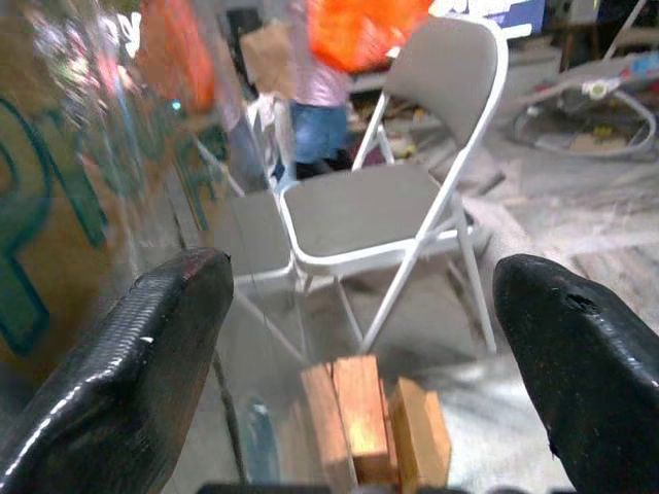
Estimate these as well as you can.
Operator: Report the depth value at point (371, 443).
Robot: 0.686 meters.
Operator: I'm trying to figure out how much farther back point (346, 363) is than point (573, 303). Any idea?
Robot: 0.740 meters.
Operator: Tell me how far into the scene point (505, 216) sits, measured from the camera.
Robot: 1.406 meters.
Operator: Please report the distance between the lens and point (441, 212).
Robot: 0.739 meters.
Operator: What's the length of the vector from point (505, 216) to point (346, 363)?
Robot: 0.874 meters.
